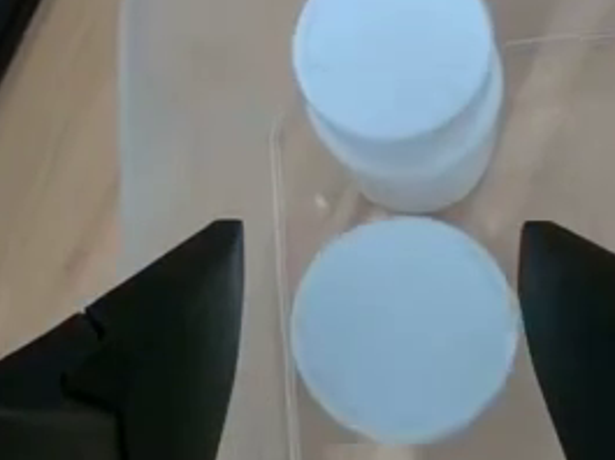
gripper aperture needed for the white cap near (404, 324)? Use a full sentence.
From the image, the width of the white cap near (404, 324) is estimated at 0.039m.

